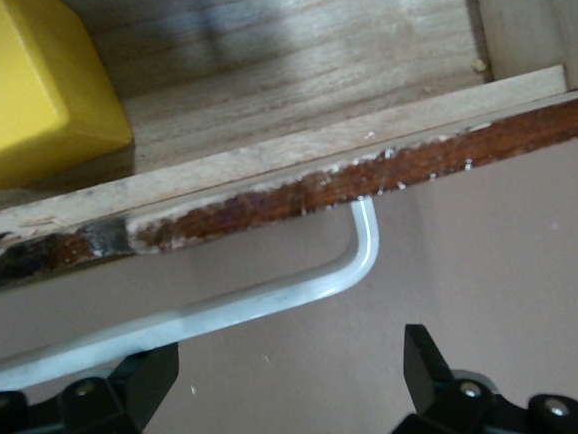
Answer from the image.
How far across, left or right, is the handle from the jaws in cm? 7.5 cm left
